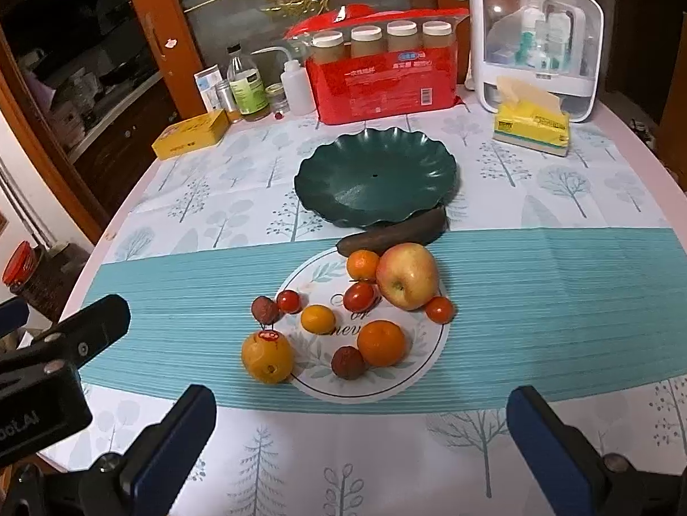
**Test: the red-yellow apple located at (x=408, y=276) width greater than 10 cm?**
no

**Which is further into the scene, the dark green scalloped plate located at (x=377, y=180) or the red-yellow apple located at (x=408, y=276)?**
the dark green scalloped plate

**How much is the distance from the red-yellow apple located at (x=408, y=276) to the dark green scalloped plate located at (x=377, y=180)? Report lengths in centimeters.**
23.5 cm

